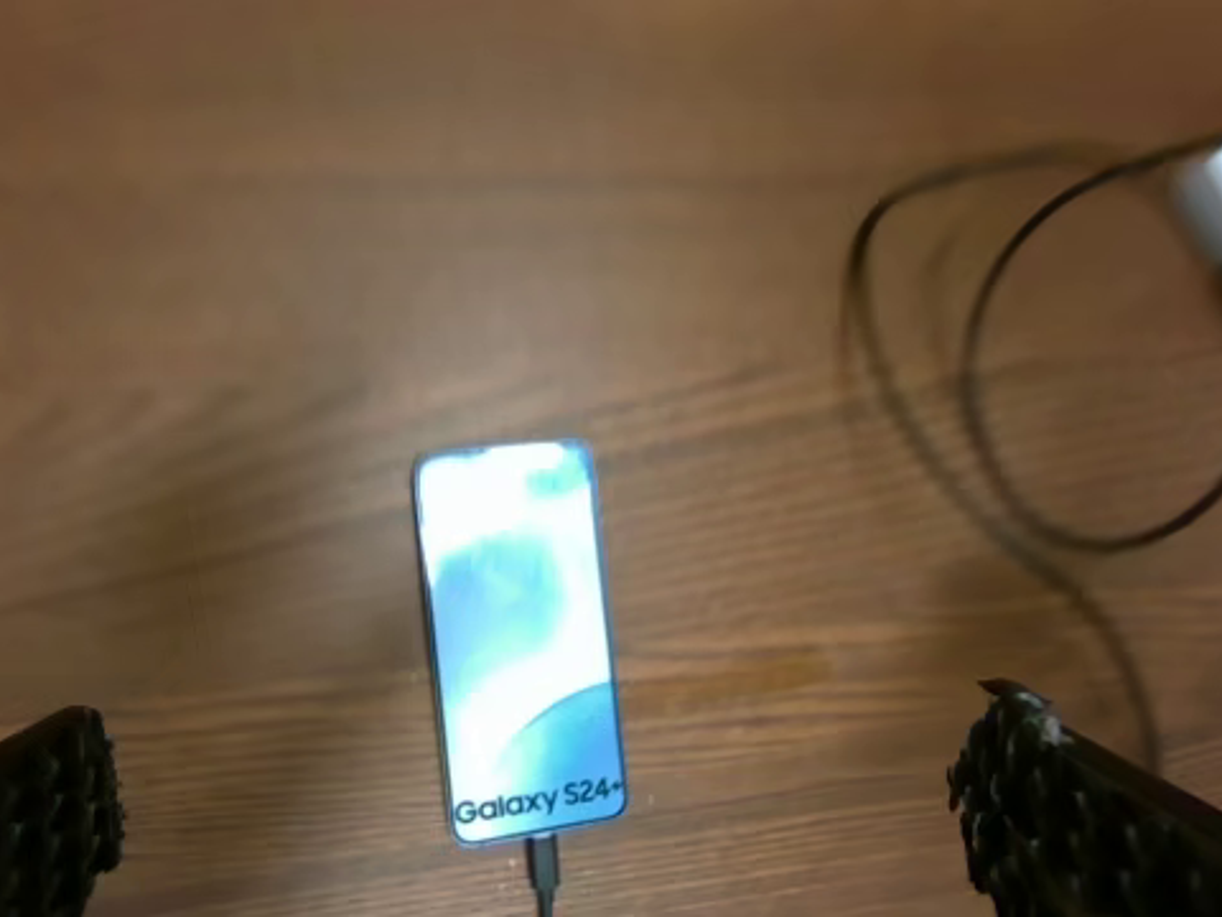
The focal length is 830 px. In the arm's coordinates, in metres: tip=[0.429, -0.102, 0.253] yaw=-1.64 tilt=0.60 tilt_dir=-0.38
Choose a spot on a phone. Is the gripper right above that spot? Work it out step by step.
Phone: at (507, 523)
Going straight down, the gripper lands at: (380, 608)
Error right in the image: about 0.051 m
Error up in the image: about 0.037 m
Image right, in the arm's axes = (cos(yaw), sin(yaw)) = (cos(-1.64), sin(-1.64)) = (-0.069, -0.998)
Image up, in the arm's axes = (-sin(yaw), cos(yaw)) = (0.998, -0.069)
Move = error right * image right + error up * image up = 0.051 * (-0.069, -0.998) + 0.037 * (0.998, -0.069) = (0.033, -0.053) m
Target = tip + move = (0.429, -0.102) + (0.033, -0.053) = (0.462, -0.155) m
Distance to move = sqrt(0.033^2 + (-0.053)^2) = 0.062 m
Lined up (within 0.02 m)? 0.062 >= 0.02, so no
